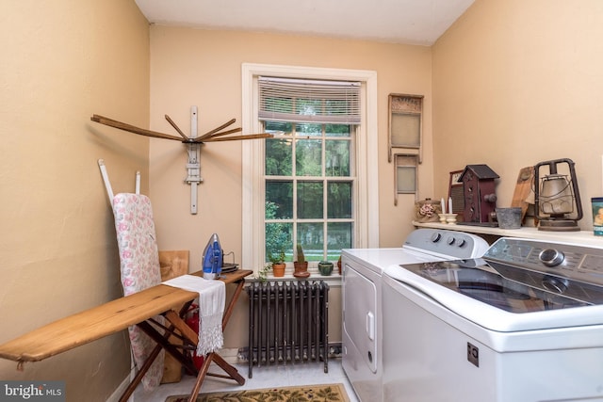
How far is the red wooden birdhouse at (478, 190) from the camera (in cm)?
187.0
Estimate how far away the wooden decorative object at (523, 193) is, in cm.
165.1
